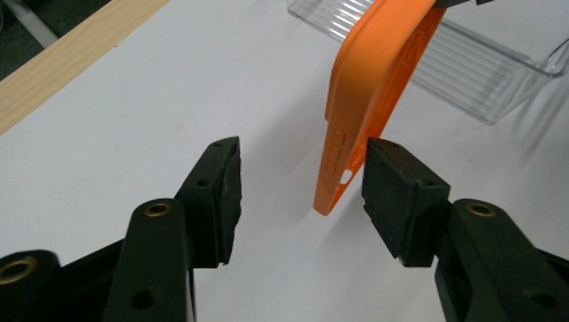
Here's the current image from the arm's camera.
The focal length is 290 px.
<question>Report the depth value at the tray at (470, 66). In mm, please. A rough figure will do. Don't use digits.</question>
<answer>Two hundred ninety-five millimetres.</answer>
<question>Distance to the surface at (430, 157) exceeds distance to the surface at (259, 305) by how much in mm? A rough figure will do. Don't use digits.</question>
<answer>Thirty-six millimetres.</answer>
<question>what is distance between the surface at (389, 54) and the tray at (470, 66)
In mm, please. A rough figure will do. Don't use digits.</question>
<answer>Two hundred seventy-seven millimetres.</answer>
